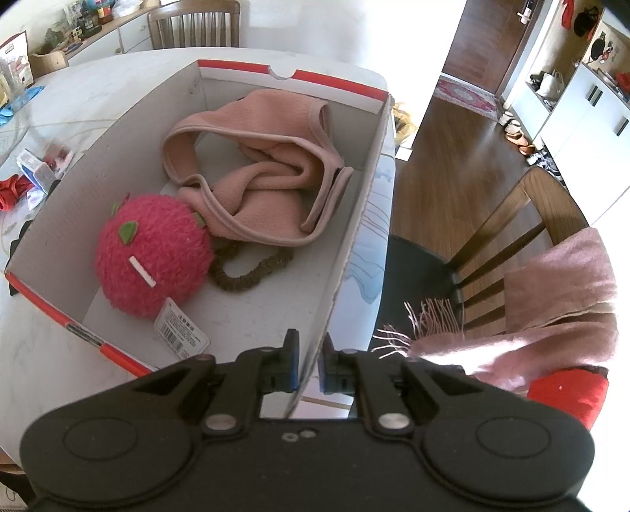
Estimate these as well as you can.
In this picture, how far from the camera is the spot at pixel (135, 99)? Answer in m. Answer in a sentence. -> The camera is separated from the spot at pixel (135, 99) by 0.391 metres.
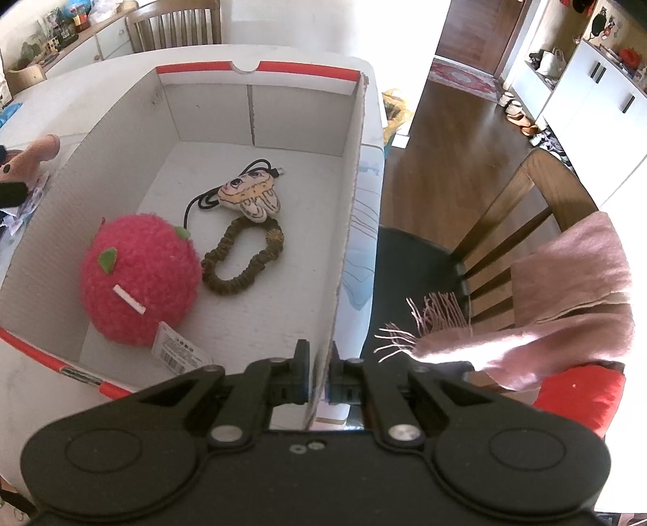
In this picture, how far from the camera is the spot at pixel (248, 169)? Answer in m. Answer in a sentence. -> The camera is separated from the spot at pixel (248, 169) by 0.300 metres.
